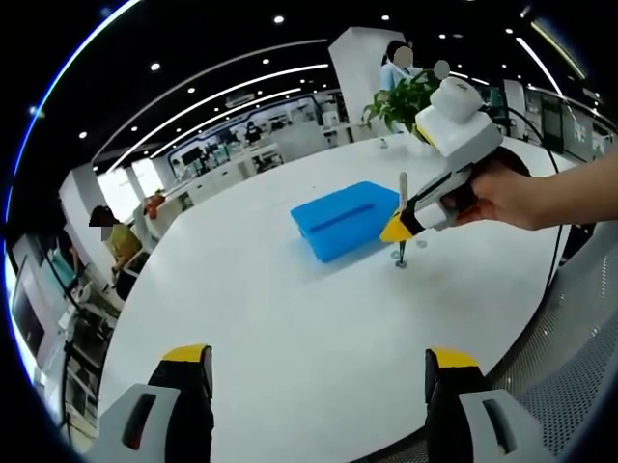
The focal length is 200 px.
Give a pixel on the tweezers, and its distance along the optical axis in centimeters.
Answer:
(404, 198), 21.1 centimeters

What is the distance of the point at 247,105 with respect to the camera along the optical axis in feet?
13.734

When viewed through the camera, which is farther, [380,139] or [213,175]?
[213,175]

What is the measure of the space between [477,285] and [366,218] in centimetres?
23.0

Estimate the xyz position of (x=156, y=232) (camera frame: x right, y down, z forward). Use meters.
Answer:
(-2.287, -0.234, 2.171)

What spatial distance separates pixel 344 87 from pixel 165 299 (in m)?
3.865

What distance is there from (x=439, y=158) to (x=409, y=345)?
0.656 meters

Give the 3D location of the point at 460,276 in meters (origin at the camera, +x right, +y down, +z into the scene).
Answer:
(0.177, 0.034, 0.213)

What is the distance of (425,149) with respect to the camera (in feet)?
2.022

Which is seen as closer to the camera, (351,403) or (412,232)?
(351,403)

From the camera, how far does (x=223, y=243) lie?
0.459 meters

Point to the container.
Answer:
(343,219)

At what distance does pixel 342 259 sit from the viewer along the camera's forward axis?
0.300 meters

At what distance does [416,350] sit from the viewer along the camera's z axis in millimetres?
165

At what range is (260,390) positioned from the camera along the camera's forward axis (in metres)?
0.170

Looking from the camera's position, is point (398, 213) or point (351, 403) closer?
point (351, 403)

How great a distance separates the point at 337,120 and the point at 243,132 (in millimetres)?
2942

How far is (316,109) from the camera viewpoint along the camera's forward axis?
4652 millimetres

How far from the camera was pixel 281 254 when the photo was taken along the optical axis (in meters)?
0.355

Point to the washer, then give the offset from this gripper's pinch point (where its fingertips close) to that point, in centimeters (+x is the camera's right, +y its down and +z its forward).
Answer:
[400, 260], offset (10.6, -4.3, 14.9)
